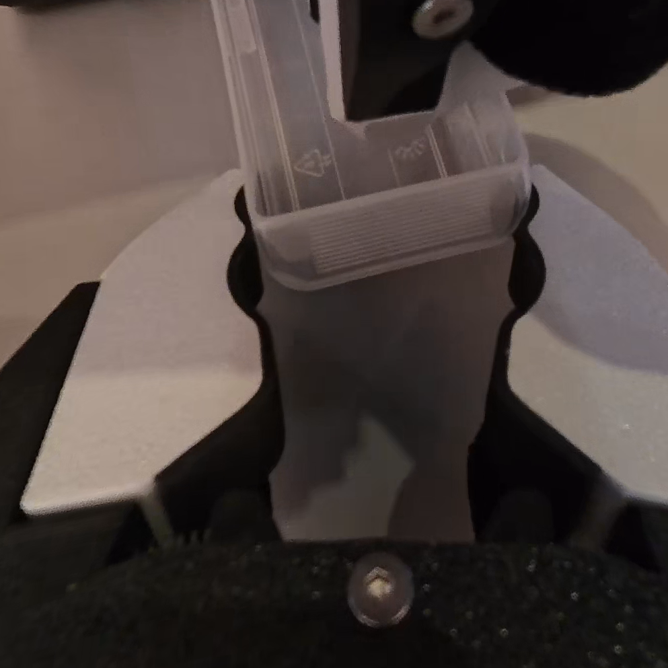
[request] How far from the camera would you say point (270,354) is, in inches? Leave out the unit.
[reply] 3.2
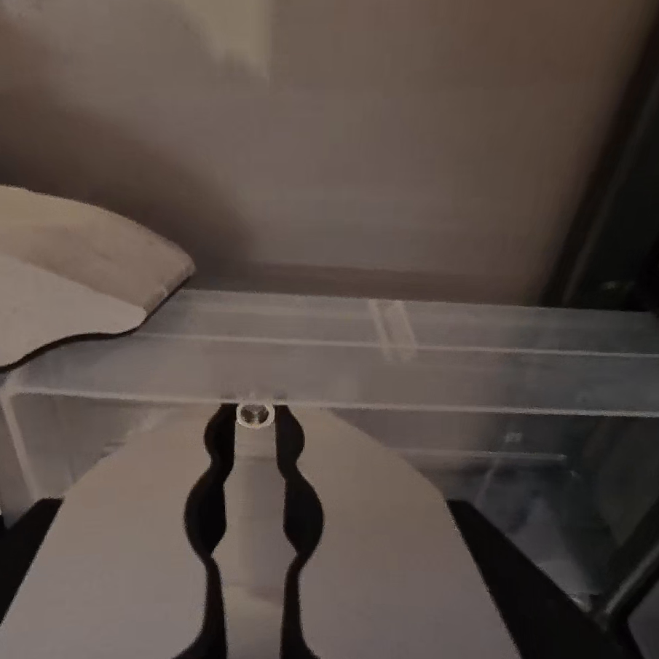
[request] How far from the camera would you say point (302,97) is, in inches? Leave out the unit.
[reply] 5.2
